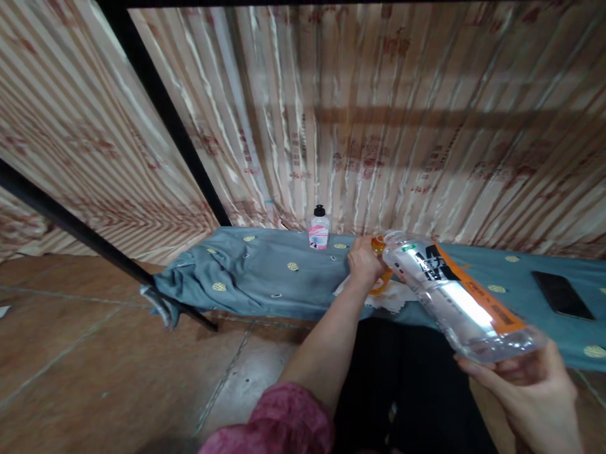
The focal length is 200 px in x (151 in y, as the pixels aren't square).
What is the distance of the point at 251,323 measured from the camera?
2.866 ft

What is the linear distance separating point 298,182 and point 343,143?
0.30 metres

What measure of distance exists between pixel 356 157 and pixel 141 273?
850 mm

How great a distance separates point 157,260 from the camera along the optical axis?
1.31 m

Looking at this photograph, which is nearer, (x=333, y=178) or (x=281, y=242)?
(x=281, y=242)

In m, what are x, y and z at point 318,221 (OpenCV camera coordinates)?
(0.048, -0.021, 0.565)

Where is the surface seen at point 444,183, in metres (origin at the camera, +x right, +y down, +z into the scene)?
(0.636, -0.257, 0.833)

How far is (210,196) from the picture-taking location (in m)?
0.70

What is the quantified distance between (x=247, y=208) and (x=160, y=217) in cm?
67.5

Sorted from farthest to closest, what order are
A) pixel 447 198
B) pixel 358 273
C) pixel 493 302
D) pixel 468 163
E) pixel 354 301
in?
pixel 447 198
pixel 468 163
pixel 358 273
pixel 354 301
pixel 493 302

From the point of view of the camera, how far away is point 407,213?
3.010 ft

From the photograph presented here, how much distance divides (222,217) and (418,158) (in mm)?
810

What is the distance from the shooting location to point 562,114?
1.762 ft

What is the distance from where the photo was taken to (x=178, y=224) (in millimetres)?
1584

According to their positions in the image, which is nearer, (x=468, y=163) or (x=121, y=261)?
(x=121, y=261)

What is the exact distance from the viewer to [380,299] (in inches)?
17.97

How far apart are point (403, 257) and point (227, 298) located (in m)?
0.44

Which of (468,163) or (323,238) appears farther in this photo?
(468,163)

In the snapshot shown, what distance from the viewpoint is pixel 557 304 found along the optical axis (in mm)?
690

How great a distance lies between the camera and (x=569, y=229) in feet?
2.67

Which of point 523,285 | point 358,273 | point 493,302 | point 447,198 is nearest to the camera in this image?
point 493,302

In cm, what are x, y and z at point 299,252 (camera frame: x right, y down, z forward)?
(-0.4, 10.7, 63.3)

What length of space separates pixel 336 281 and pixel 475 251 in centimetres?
48.7
